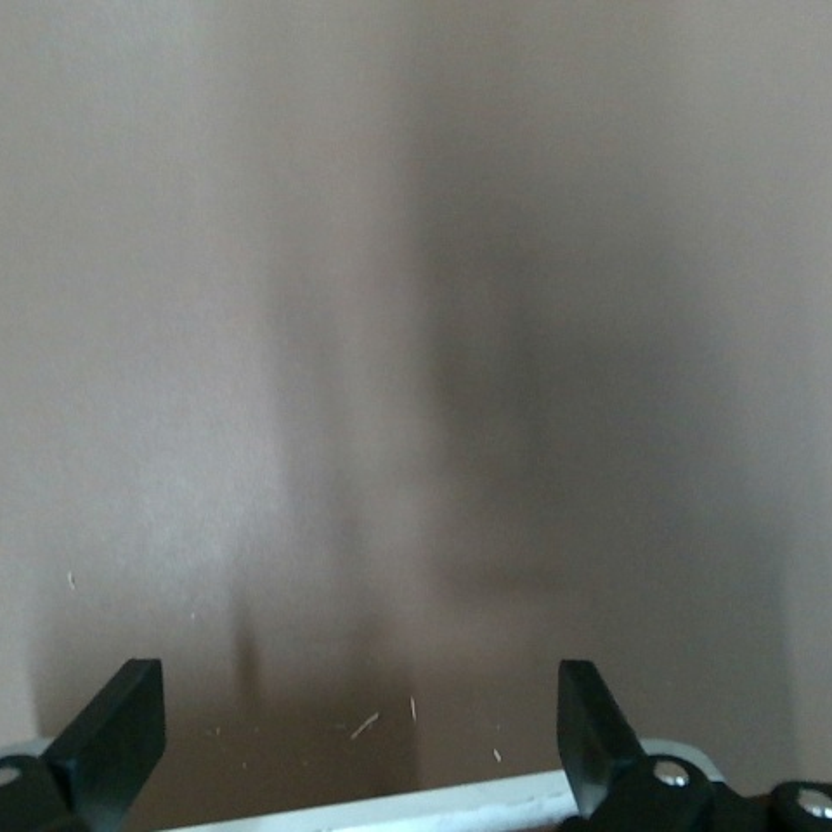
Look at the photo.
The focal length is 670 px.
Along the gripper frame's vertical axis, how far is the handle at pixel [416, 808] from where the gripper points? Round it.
A correction of 4 cm down.
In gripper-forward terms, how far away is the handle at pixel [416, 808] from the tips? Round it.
1 cm from the fingertips.
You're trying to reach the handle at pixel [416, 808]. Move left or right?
Right, I think.
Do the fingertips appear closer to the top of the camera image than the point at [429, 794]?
Yes.
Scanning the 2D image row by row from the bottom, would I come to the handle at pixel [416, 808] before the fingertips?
Yes.
